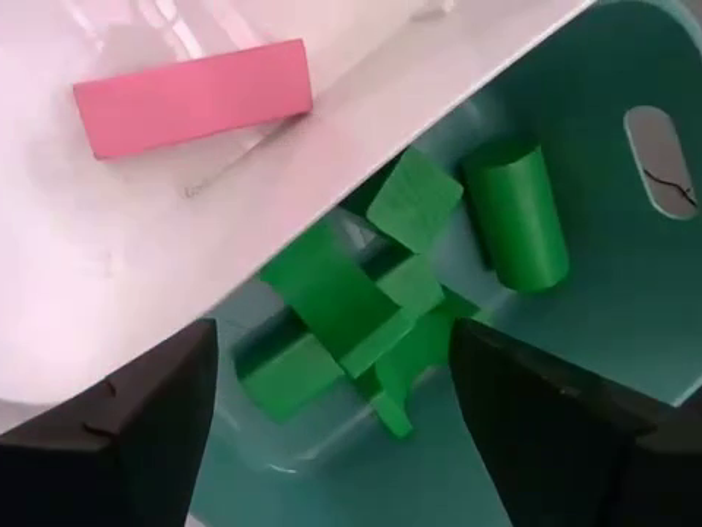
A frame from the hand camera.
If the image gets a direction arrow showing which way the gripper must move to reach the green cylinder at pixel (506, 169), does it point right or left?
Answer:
Right.
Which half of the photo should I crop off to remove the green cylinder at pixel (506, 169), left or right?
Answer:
Right.
